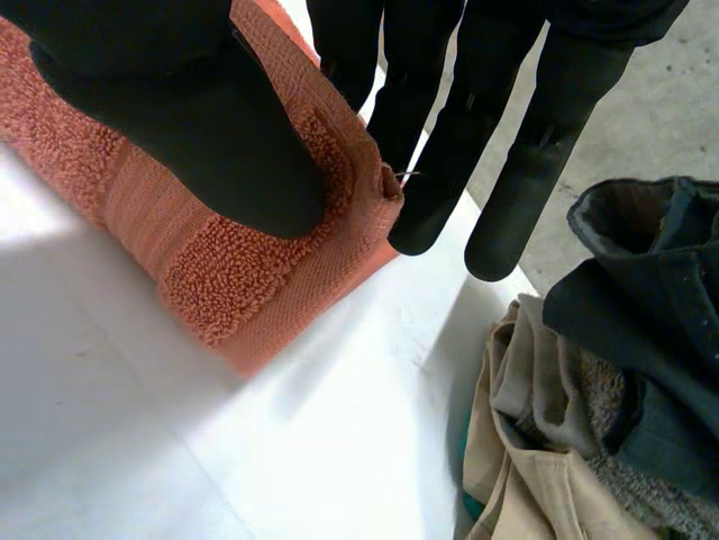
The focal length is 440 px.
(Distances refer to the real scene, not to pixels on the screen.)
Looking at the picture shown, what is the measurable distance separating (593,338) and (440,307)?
0.161m

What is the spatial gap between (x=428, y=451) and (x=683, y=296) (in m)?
0.148

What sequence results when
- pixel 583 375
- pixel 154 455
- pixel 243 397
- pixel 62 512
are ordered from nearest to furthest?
pixel 62 512 < pixel 154 455 < pixel 243 397 < pixel 583 375

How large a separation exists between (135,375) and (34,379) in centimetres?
2.9

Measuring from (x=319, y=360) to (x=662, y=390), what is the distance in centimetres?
14.4

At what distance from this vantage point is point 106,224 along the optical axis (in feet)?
0.528

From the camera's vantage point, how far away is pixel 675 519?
0.186m

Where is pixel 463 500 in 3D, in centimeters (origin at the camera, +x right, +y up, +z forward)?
(6.0, -13.0, 24.4)

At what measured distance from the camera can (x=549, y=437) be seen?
20.5 cm

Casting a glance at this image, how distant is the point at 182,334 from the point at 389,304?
0.152 metres

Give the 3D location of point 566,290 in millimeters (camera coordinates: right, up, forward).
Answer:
(98, -11, 204)

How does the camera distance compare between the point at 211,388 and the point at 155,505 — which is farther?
the point at 211,388

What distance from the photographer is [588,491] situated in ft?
0.637

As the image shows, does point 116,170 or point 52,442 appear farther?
point 116,170

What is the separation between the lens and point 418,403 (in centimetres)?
26.1

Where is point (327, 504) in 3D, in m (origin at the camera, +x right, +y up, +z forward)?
(-0.012, -0.097, 0.180)

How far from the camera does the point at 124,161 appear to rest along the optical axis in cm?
14.5

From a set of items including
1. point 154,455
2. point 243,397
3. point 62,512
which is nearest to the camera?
point 62,512

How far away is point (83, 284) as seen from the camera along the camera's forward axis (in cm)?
15.2

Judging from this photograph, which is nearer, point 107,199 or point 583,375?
point 107,199

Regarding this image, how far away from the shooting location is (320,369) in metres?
0.216

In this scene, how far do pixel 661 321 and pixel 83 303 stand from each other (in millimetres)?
214

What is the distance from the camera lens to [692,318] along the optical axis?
16.0 centimetres
